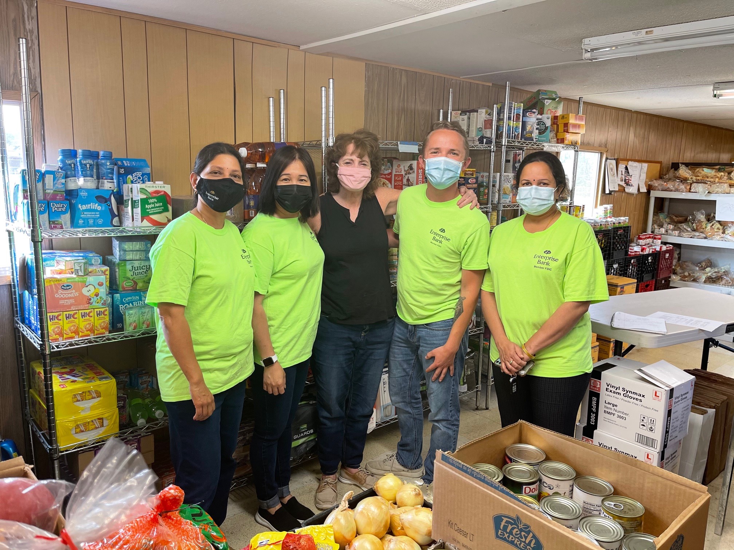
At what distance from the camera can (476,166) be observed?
4.29 meters

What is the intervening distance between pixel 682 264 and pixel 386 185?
511 cm

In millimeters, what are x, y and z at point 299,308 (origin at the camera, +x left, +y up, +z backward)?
(269, -133, -2088)

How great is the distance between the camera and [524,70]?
12.1 ft

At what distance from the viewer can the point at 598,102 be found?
5266 mm

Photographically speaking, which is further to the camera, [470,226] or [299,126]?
[299,126]

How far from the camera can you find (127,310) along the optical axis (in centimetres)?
215

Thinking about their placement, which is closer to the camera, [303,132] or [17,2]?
[17,2]

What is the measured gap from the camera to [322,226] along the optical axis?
2252mm

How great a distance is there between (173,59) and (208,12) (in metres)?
0.33

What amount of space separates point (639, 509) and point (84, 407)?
1946mm

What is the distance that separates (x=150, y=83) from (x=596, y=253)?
2.10m

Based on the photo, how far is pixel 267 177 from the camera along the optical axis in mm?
2033

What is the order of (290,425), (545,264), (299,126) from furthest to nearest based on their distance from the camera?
(299,126) → (290,425) → (545,264)

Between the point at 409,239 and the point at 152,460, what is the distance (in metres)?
1.54

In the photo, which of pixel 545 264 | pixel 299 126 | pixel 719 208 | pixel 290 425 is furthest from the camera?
pixel 719 208

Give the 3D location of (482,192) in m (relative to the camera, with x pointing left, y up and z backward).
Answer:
(-0.80, 0.57, -3.64)

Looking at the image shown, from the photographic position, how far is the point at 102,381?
2.12 m

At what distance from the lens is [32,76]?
7.11 ft

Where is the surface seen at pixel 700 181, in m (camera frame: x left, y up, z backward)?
(-3.97, 1.12, -6.27)

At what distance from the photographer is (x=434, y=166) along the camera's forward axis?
214 cm

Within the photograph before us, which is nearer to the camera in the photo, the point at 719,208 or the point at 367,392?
the point at 367,392

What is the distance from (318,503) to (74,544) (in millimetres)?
1717
